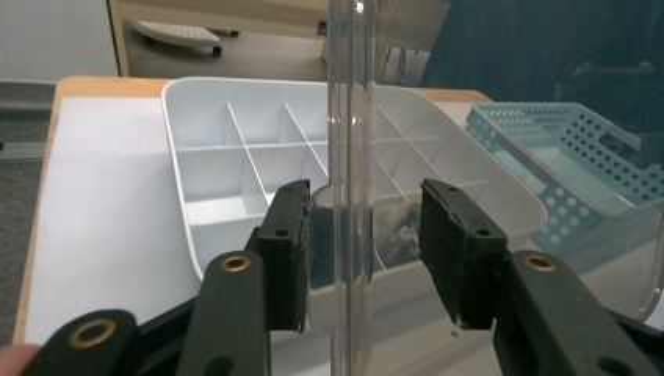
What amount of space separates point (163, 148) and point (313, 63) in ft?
6.270

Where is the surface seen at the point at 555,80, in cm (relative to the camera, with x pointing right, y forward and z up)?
(10.9, 16.5, 5.3)

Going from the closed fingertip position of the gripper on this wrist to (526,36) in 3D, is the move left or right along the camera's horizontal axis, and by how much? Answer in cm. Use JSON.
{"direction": "right", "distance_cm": 8.0}

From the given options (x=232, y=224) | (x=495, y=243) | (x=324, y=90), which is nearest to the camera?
(x=495, y=243)

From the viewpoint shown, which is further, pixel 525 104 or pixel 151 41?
pixel 151 41

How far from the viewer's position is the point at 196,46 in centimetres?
174.9

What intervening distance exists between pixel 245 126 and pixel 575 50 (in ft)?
0.971

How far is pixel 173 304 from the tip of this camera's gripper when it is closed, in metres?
0.191

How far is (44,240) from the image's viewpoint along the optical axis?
0.250 meters

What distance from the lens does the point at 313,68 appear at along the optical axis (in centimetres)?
206.9

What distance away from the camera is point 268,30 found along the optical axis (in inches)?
57.38

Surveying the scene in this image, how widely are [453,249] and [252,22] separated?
154.4 cm

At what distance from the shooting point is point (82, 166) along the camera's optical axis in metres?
0.308

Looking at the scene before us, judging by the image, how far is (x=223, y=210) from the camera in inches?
12.20

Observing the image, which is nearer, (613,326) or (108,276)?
(613,326)

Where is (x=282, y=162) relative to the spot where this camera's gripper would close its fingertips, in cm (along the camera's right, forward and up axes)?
(-5.8, 21.2, 3.2)

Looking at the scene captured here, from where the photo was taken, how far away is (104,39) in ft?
3.901

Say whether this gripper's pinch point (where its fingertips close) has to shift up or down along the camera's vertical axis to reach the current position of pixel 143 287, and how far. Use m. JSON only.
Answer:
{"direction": "down", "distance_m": 0.064}

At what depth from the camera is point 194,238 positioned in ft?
0.761

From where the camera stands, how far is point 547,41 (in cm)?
15.8

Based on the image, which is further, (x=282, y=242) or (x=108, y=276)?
(x=108, y=276)

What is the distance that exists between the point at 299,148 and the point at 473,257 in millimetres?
263

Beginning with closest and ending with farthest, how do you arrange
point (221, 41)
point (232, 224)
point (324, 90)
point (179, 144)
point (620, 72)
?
point (620, 72), point (232, 224), point (179, 144), point (324, 90), point (221, 41)

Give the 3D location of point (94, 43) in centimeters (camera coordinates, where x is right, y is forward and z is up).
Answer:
(-83.7, 118.4, 50.9)

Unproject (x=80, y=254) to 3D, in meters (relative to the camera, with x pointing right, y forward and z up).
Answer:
(-0.186, 0.249, -0.049)

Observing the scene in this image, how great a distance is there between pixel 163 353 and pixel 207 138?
31.9 centimetres

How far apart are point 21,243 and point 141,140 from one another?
0.816m
